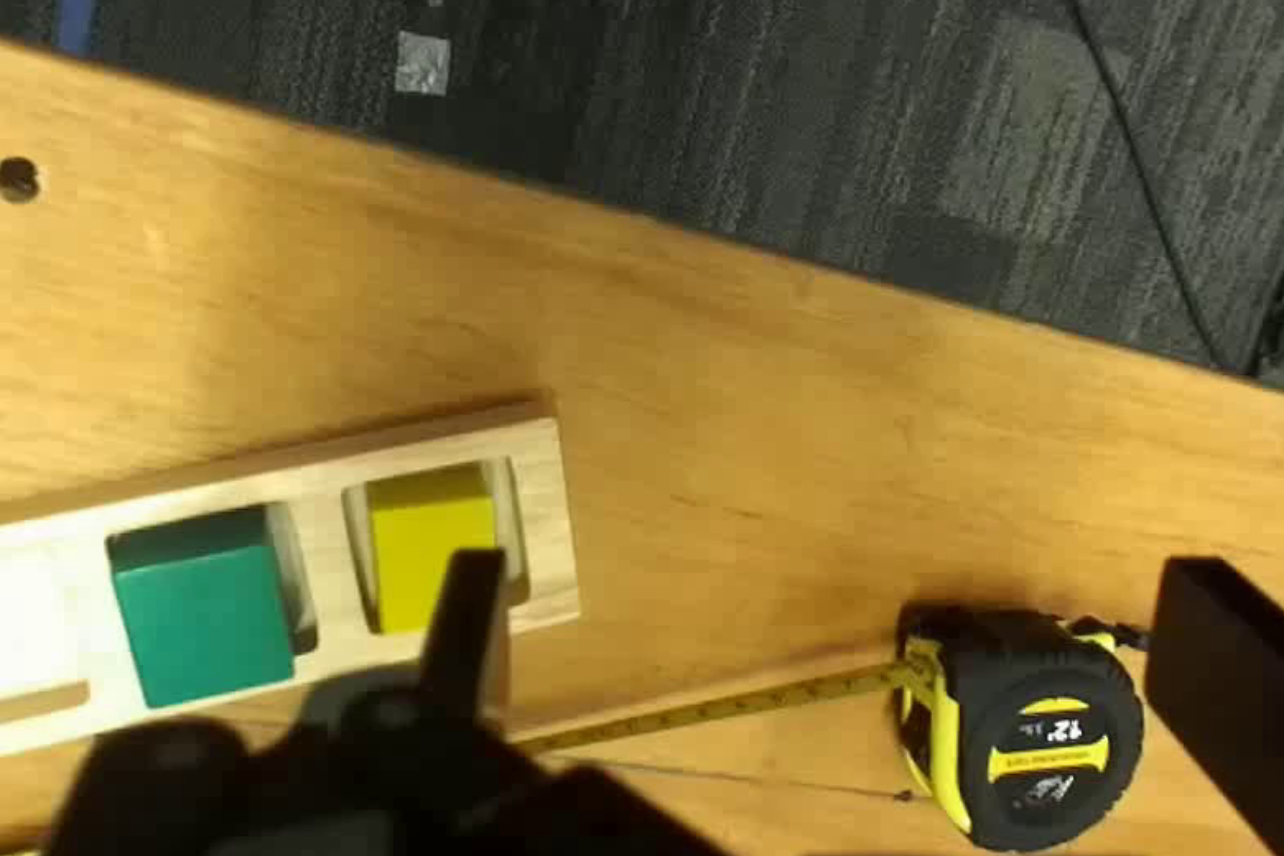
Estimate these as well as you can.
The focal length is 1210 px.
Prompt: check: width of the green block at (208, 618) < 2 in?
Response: yes

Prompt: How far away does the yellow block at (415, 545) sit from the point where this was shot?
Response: Looks like 10.6 in.

